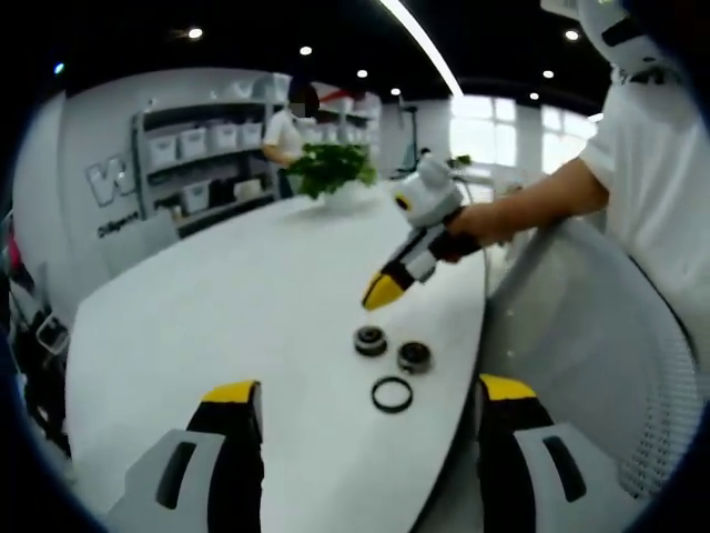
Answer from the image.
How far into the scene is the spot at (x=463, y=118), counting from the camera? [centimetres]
386.8 centimetres
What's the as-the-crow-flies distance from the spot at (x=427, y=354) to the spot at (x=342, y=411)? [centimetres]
11.6 centimetres
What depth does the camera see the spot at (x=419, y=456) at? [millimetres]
164 millimetres
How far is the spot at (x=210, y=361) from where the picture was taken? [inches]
10.7 inches
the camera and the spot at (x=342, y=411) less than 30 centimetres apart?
yes
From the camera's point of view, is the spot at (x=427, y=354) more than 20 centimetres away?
yes
